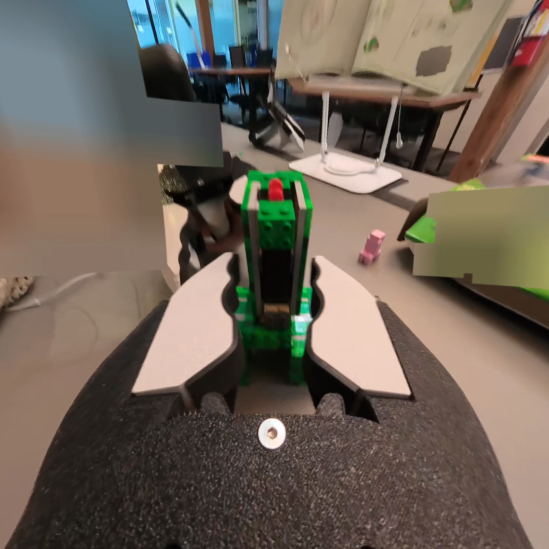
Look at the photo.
Checking: how far is the point at (503, 56) from my camera right now in meters? Number only.

1.73

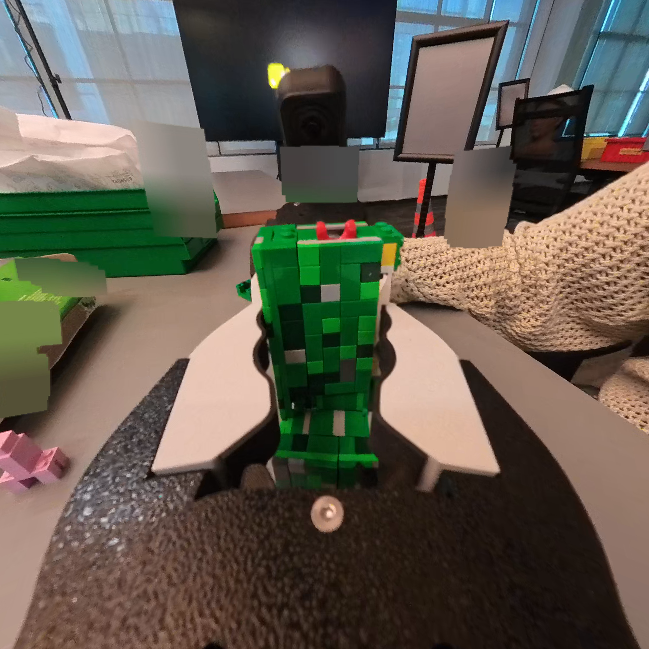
Checking: how far is the point at (207, 71) from my camera right now in meters? Number only.

2.01

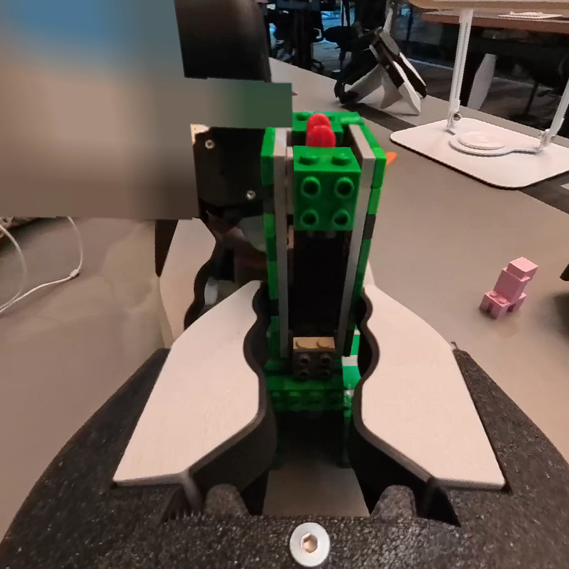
Checking: how far is the point at (271, 443) from my camera right now in meters? Number only.

0.08

